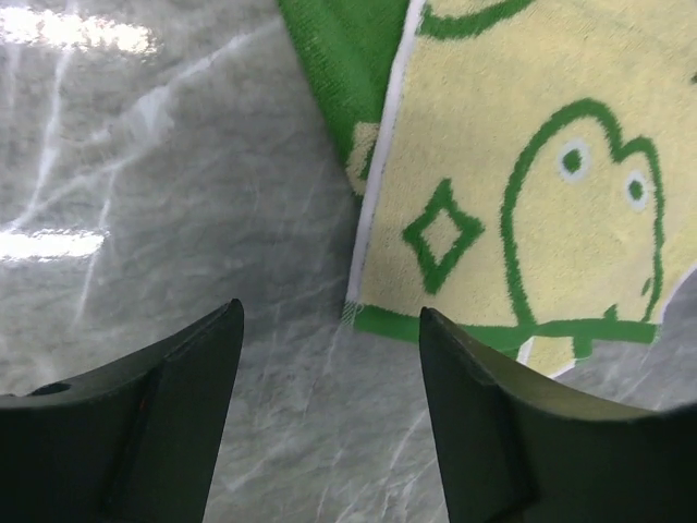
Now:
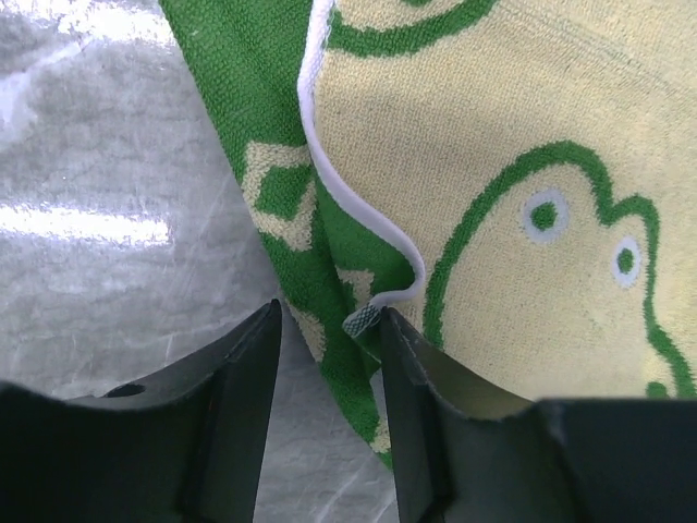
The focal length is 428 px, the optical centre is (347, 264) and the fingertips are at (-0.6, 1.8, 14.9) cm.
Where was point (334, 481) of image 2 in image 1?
[408, 418]
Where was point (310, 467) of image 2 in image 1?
[389, 409]
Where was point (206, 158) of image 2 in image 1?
[308, 147]
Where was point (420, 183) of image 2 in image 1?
[482, 141]
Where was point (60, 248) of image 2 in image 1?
[190, 236]
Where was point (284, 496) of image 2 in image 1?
[369, 437]
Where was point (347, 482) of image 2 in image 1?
[418, 418]
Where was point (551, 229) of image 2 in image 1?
[579, 171]
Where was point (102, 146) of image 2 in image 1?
[225, 144]
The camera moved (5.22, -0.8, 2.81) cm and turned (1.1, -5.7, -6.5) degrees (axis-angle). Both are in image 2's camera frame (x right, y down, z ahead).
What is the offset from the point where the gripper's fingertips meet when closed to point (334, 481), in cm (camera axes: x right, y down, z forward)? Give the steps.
Match in image 1: (408, 418)
Lens distortion: small
Corrected for the turn = (408, 418) rotated by (-1.1, 5.7, 6.5) degrees = (434, 439)
Shift in x = 434 − 334 = 100 px
Pixels from centre = 434 − 347 = 87 px
Depth = (focal length × move right − pixels from centre × move ahead) ÷ shift = (428 × 5.22 − 87 × 2.81) ÷ 100 = (2234.16 − 244.47) ÷ 100 = 1989.69 ÷ 100 = 19.9 cm
Right of the camera = (x − centre x) × depth ÷ focal length = (334 − 347) × 19.9 ÷ 428 = -0.6 cm
Down from the camera = (y − centre y) × depth ÷ focal length = (481 − 264) × 19.9 ÷ 428 = 10.1 cm
From the fingertips = (right, down, depth) − fingertips = (-0.6, 10.1, 19.9) − (-0.6, 1.8, 14.9) = (0.0, 8.3, 5.0) cm
Is that point where the fingertips would close? no
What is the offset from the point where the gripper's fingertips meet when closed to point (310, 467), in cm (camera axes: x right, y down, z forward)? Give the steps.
Match in image 1: (389, 409)
Lens distortion: small
Corrected for the turn = (389, 409) rotated by (-1.1, 5.7, 6.5) degrees = (415, 427)
Shift in x = 415 − 310 = 105 px
Pixels from centre = 415 − 347 = 68 px
Depth = (focal length × move right − pixels from centre × move ahead) ÷ shift = (428 × 5.22 − 68 × 2.81) ÷ 105 = (2234.16 − 191.08) ÷ 105 = 2043.08 ÷ 105 = 19.5 cm
Right of the camera = (x − centre x) × depth ÷ focal length = (310 − 347) × 19.5 ÷ 428 = -1.7 cm
Down from the camera = (y − centre y) × depth ÷ focal length = (467 − 264) × 19.5 ÷ 428 = 9.2 cm
From the fingertips = (right, down, depth) − fingertips = (-1.7, 9.2, 19.5) − (-0.6, 1.8, 14.9) = (-1.1, 7.4, 4.6) cm
Is that point where the fingertips would close? no
